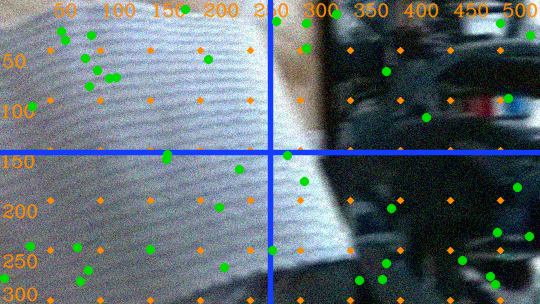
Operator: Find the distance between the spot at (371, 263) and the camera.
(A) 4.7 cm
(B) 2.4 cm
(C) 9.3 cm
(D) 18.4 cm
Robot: (C) 9.3 cm
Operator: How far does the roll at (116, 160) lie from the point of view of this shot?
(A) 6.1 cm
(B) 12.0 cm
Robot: (B) 12.0 cm
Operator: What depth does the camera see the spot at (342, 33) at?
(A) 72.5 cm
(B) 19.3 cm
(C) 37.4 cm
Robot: (A) 72.5 cm
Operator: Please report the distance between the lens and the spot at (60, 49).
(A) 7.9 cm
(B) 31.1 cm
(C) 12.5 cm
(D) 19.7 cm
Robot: (C) 12.5 cm
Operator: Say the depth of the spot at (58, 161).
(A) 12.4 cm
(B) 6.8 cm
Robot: (A) 12.4 cm
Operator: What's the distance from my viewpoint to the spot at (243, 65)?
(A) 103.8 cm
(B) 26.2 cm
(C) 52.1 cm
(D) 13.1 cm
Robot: (D) 13.1 cm
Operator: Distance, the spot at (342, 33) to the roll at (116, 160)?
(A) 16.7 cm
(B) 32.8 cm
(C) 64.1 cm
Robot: (C) 64.1 cm
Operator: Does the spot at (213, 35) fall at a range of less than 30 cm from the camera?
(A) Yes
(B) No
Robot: (A) Yes
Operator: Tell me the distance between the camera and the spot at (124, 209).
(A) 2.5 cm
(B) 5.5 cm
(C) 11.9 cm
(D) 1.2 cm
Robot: (C) 11.9 cm
